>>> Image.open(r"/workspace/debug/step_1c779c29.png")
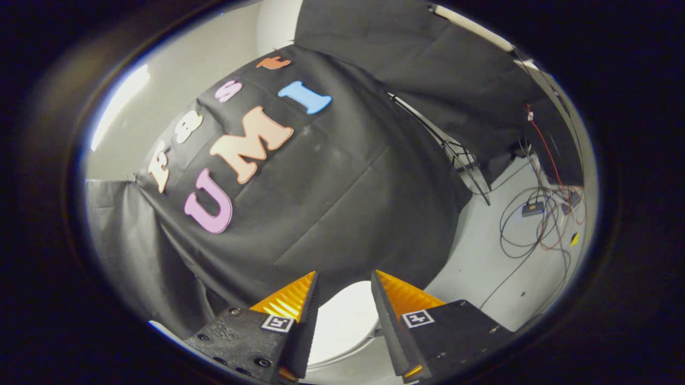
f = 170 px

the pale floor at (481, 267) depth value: 41 cm
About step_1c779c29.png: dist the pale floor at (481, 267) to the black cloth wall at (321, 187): 70 cm
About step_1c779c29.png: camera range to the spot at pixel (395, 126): 68 cm
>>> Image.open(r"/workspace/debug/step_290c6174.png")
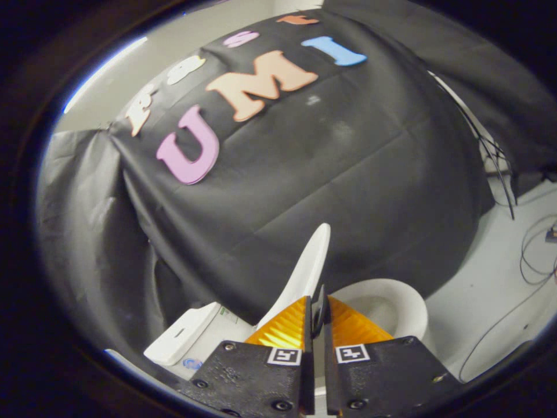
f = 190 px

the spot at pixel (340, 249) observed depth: 50 cm
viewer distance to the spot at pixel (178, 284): 55 cm
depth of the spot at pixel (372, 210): 46 cm
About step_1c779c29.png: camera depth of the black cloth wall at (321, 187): 65 cm
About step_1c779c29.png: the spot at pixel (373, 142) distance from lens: 66 cm
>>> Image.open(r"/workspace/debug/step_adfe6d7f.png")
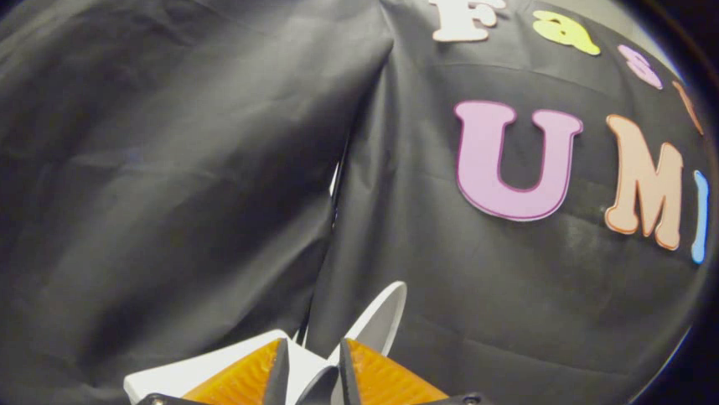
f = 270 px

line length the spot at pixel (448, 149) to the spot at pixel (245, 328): 61 cm
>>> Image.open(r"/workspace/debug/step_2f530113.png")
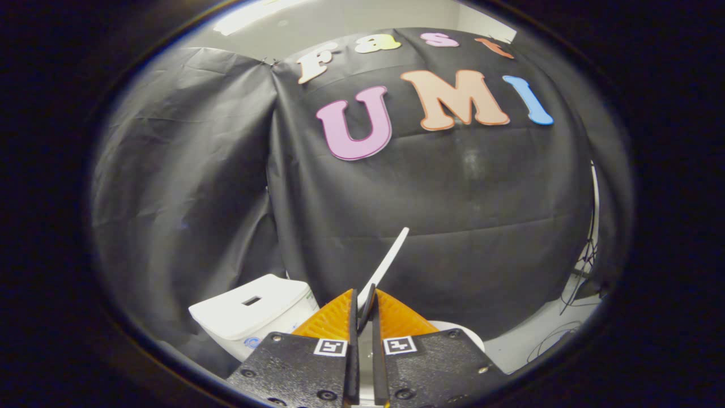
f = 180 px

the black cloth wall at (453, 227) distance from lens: 48 cm
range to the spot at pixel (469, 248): 47 cm
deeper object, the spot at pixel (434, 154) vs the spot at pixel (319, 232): the spot at pixel (319, 232)
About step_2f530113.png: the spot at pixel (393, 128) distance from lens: 54 cm
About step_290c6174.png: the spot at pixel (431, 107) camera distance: 36 cm
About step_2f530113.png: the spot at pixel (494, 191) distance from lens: 44 cm
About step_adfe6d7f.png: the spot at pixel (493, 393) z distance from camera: 39 cm
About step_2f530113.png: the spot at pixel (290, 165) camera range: 65 cm
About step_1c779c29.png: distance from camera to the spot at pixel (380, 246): 63 cm
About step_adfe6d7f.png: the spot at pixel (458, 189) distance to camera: 57 cm
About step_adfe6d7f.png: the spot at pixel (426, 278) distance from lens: 53 cm
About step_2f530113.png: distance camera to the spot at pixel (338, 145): 61 cm
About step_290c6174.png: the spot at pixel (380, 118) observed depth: 43 cm
